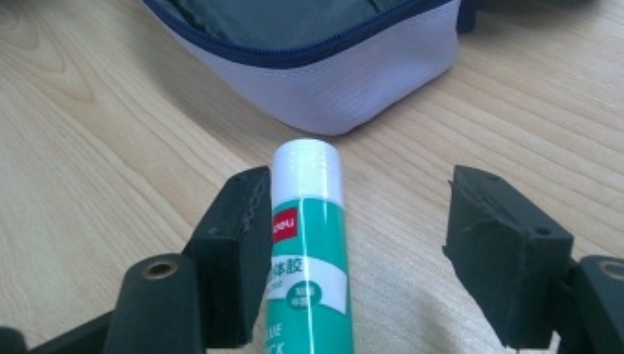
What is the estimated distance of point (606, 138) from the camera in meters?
0.156

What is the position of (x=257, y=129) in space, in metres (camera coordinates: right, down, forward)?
(-0.025, -0.022, 0.184)

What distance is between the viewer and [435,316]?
0.124m

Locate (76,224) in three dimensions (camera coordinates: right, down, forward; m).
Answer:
(-0.095, 0.019, 0.164)

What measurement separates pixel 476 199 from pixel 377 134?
0.092 meters

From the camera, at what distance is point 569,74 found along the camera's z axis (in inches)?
7.10

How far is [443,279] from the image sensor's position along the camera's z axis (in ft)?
0.428

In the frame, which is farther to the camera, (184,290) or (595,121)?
(595,121)

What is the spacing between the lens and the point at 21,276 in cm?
15.3

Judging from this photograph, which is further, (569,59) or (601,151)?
(569,59)

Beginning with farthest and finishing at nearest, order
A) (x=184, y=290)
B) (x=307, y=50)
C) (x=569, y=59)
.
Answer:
(x=569, y=59), (x=307, y=50), (x=184, y=290)

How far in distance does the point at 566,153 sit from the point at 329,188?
9.7 cm

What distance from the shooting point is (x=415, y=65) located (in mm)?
171

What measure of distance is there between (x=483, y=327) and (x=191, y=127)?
0.483 feet

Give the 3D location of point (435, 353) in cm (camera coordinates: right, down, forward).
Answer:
(3.7, 5.3, 11.8)

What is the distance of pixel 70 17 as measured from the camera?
27.1cm

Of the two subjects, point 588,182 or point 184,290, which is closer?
point 184,290

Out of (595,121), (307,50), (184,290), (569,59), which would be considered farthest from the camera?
(569,59)

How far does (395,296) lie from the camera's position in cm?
13.0

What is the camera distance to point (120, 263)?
151 mm

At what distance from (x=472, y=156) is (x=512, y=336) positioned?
0.098 meters

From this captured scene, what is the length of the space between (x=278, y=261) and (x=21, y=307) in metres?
0.103

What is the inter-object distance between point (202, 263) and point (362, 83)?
110mm
